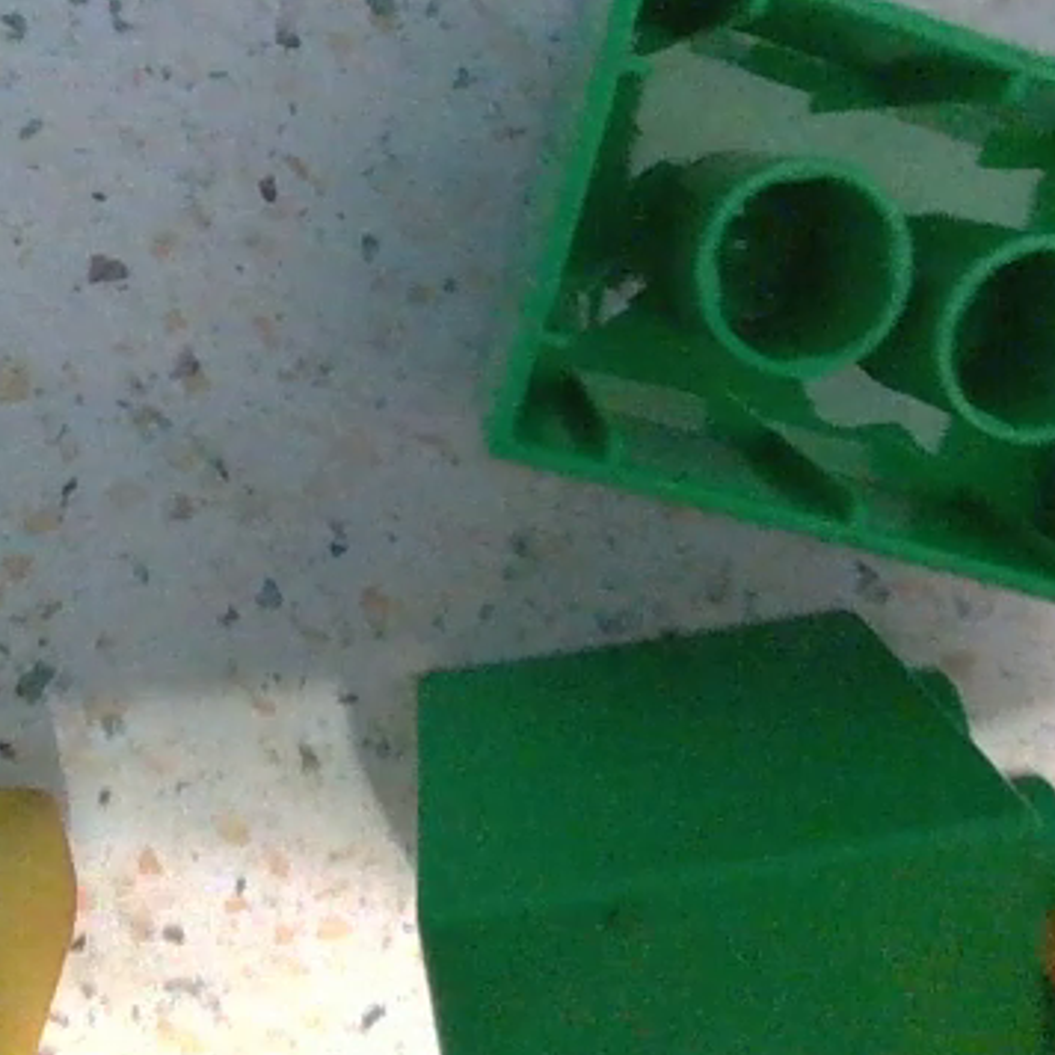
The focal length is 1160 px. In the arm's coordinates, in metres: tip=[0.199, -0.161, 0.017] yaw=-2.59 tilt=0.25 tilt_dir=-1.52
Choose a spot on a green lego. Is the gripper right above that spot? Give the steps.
Green lego: pixel (899, 285)
Where the gripper would land: (528, 857)
Error right in the picture ≈ 0.023 m
Error up in the picture ≈ 0.047 m
Picture right, in the arm's axes = (cos(yaw), sin(yaw)) = (cos(-2.59), sin(-2.59)) = (-0.852, -0.524)
Picture up, in the arm's axes = (-sin(yaw), cos(yaw)) = (0.524, -0.852)
Move = error right * picture right + error up * picture up = 0.023 * (-0.852, -0.524) + 0.047 * (0.524, -0.852) = (0.005, -0.052) m
New position = tip + move = (0.199, -0.161) + (0.005, -0.052) = (0.204, -0.213) m
Length of the move = sqrt(0.005^2 + (-0.052)^2) = 0.052 m
Lined up (within 0.02 m)? 0.052 >= 0.02, so no
